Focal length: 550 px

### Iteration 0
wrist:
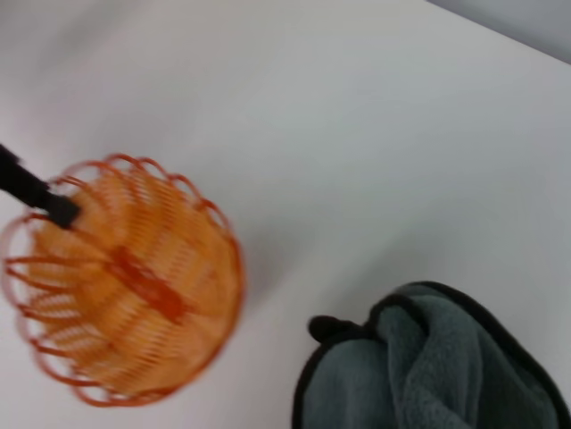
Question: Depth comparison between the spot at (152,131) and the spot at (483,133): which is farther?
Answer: the spot at (152,131)

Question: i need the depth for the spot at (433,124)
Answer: 0.391 m

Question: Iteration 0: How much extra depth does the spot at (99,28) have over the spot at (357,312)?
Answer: 0.156 m


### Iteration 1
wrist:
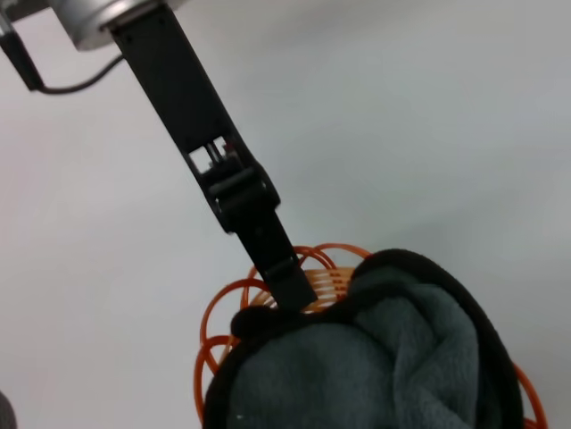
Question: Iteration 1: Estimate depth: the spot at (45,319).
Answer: 0.403 m

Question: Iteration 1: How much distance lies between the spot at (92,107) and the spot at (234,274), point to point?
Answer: 0.191 m

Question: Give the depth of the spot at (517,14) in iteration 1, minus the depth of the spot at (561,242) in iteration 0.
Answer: 0.077 m

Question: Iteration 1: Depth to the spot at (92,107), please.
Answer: 0.458 m

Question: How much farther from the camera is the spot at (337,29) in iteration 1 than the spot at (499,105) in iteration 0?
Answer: 0.070 m

